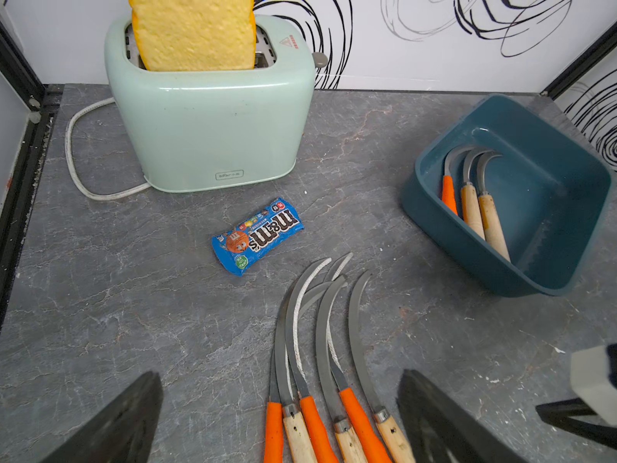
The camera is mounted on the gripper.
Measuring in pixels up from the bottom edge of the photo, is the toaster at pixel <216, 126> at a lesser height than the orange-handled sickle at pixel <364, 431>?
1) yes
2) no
2
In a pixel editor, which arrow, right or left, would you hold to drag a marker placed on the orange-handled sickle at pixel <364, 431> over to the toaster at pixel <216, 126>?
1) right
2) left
2
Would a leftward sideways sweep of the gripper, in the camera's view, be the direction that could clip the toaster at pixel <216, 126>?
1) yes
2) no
1
